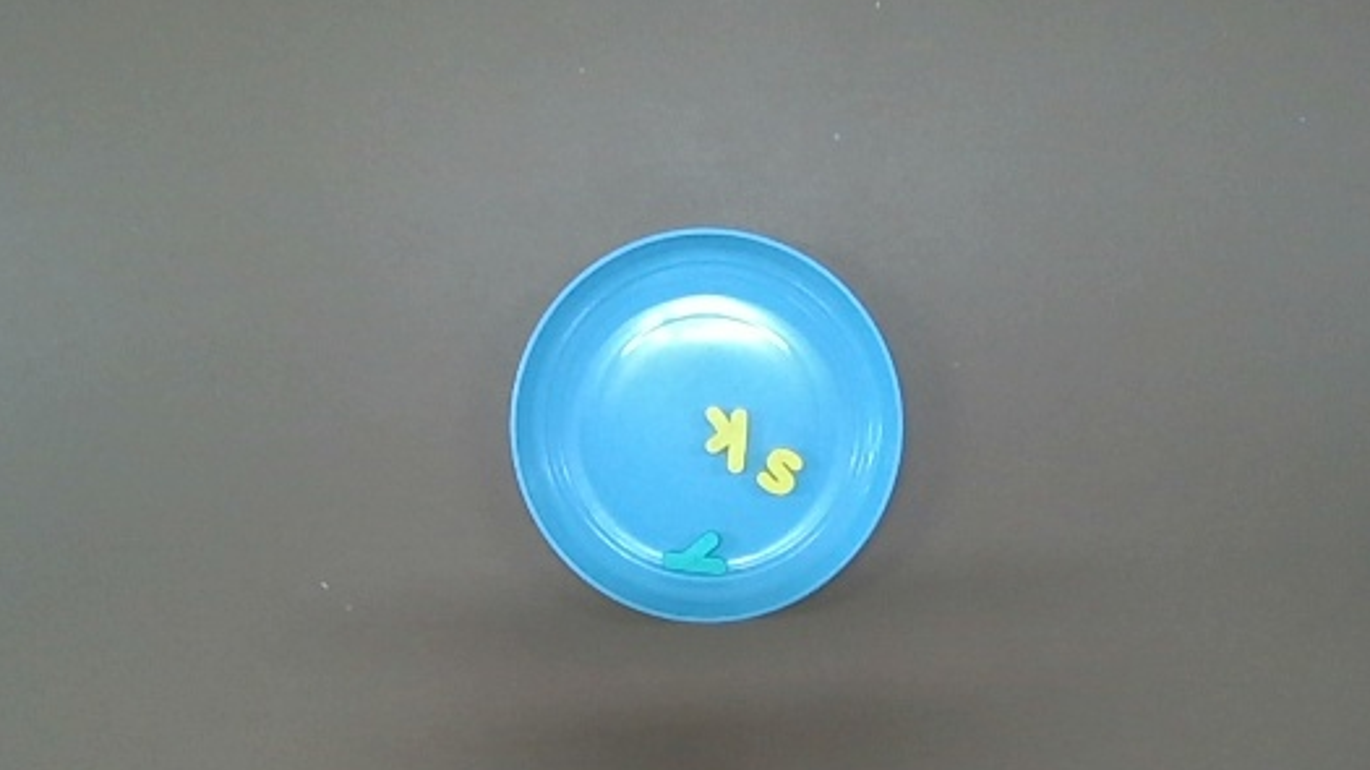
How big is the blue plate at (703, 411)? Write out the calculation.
Actual size ≈ 19.6 cm
Opposite edges: (512, 425), (901, 425)
Size in the image = 901 − 512 = 389 px
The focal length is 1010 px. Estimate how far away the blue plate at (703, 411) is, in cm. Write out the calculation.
Distance = focal length × actual size ÷ size in the image = 1010 × 19.6 ÷ 389 = 50.9 cm
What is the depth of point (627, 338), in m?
0.518
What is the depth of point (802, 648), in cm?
54.9
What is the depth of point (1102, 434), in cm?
52.6
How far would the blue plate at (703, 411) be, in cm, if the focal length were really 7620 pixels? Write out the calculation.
Distance = focal length × actual size ÷ size in the image = 7620 × 19.6 ÷ 389 = 383.9 cm
